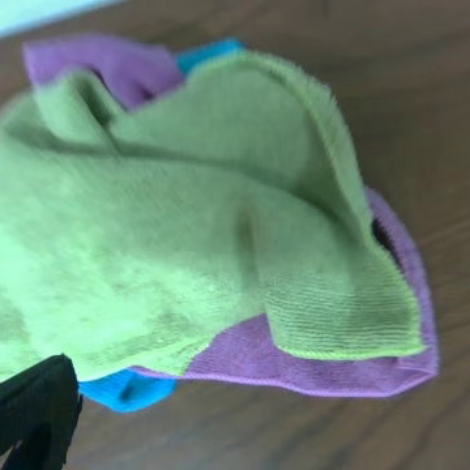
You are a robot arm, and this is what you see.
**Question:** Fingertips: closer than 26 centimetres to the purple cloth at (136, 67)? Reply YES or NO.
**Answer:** YES

